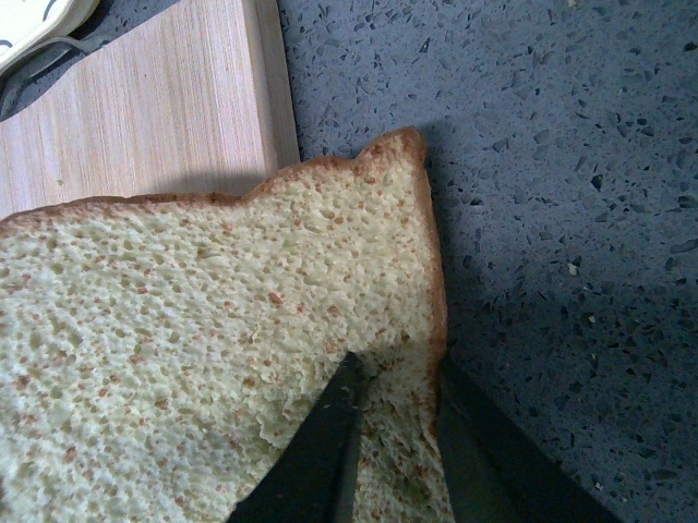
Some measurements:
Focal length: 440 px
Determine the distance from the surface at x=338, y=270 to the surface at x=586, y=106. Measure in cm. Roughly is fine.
That's roughly 6 cm.

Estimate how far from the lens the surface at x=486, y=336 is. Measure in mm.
I'd estimate 104 mm.

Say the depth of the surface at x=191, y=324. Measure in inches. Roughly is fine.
Maybe 4 in.

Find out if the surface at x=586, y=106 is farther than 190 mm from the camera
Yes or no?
no

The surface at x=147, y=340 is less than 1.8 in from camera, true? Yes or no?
no

